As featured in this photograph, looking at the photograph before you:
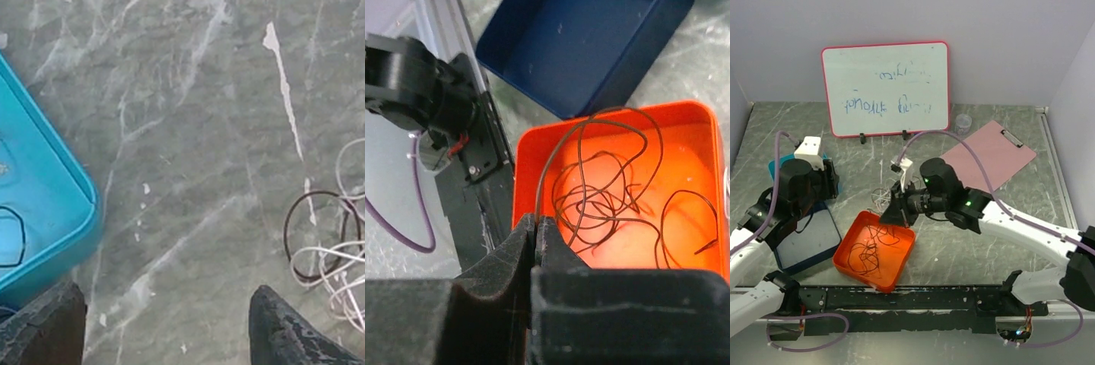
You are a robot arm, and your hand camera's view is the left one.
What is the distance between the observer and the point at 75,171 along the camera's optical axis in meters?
0.335

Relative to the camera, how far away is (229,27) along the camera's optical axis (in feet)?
1.361

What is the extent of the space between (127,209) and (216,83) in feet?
0.340

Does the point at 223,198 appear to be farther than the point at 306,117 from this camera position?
No

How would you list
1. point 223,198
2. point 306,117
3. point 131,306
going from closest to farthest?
point 131,306 < point 223,198 < point 306,117

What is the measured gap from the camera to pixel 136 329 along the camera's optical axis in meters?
0.344

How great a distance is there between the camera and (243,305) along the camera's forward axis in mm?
355

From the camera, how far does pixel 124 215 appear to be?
1.197 feet

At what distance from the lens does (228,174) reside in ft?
1.248

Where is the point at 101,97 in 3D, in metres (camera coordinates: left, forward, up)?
(0.051, 0.388, 0.053)

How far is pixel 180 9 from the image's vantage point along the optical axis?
41.5 centimetres

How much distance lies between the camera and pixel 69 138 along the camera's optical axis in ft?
1.237

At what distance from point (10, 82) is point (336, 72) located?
0.212 m

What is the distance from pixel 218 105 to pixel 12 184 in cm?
13.8

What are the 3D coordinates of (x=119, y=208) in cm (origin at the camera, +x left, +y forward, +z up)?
(3.8, 36.6, -1.6)

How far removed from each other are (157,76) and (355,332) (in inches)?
7.95

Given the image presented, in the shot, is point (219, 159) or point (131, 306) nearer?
point (131, 306)

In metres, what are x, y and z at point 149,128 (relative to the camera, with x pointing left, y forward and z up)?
(0.021, 0.385, 0.033)

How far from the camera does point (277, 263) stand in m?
0.365

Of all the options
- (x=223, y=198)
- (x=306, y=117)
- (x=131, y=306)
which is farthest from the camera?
(x=306, y=117)

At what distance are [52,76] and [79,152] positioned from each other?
0.054 meters

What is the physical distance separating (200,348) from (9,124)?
17.7 centimetres
